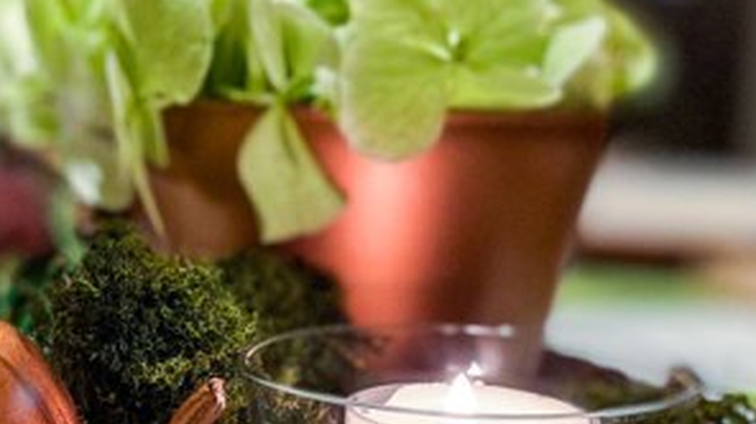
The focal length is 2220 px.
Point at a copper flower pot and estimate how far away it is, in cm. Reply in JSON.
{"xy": [407, 210], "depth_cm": 47.1}
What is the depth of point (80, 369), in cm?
39.8
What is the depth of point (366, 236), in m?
0.476
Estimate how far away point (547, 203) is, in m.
0.474
